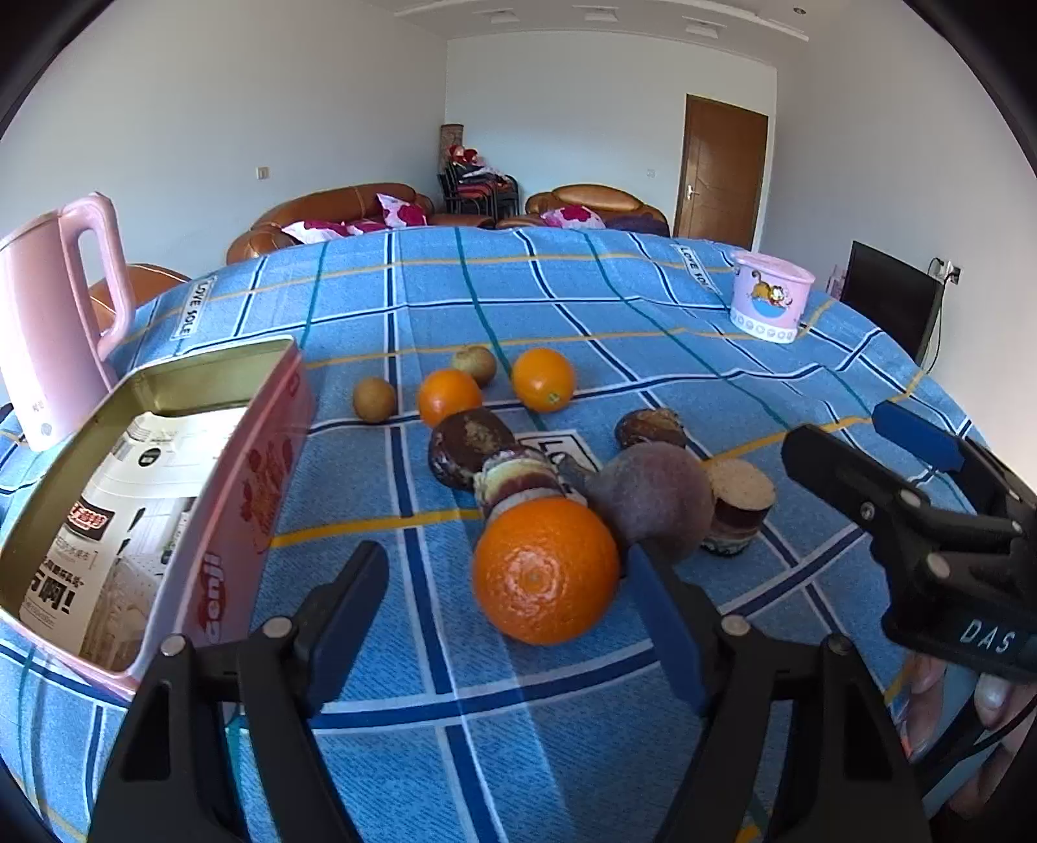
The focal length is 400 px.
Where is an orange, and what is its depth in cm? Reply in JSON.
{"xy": [545, 569], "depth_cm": 10.7}
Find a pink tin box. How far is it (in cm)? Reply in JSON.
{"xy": [214, 569], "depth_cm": 10.4}
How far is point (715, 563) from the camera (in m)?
0.145
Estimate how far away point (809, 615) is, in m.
0.119
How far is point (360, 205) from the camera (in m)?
2.430
